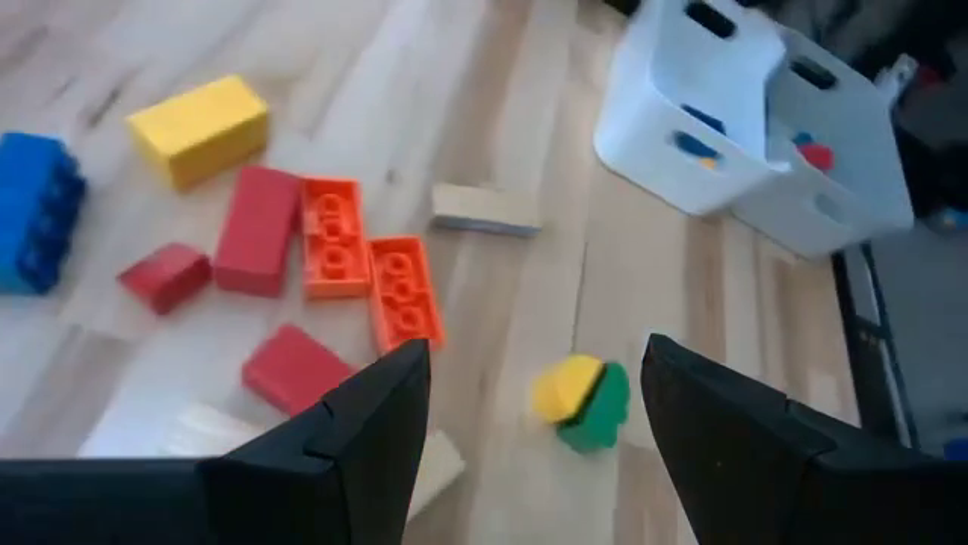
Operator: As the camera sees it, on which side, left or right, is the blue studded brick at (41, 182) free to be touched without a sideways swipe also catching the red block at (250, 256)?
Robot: left
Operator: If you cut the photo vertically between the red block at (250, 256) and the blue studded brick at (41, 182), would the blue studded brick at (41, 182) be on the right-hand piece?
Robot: no
